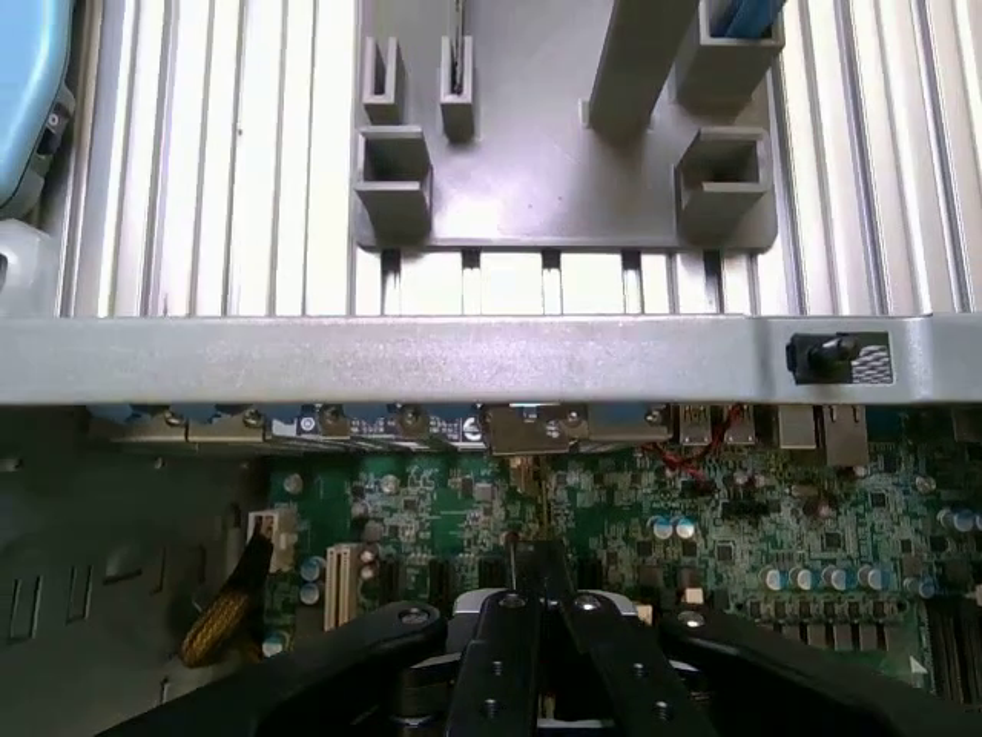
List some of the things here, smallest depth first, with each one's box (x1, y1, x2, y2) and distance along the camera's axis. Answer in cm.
gray plastic tool holder: [0, 220, 60, 319], 15.5 cm
green circuit board: [270, 441, 982, 688], 25.1 cm
gray plastic tool holder: [353, 0, 781, 252], 30.3 cm

